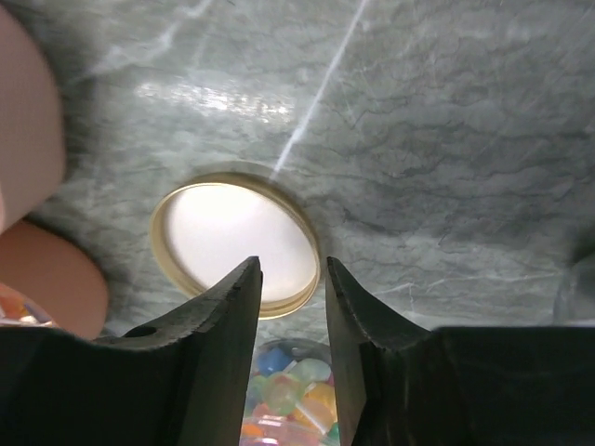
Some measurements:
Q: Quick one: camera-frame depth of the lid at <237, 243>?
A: 18.5 centimetres
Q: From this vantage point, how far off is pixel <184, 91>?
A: 14.3 centimetres
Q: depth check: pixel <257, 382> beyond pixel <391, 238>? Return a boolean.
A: true
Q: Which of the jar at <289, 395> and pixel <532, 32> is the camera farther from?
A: the jar at <289, 395>
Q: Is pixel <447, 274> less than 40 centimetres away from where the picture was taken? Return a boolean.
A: true
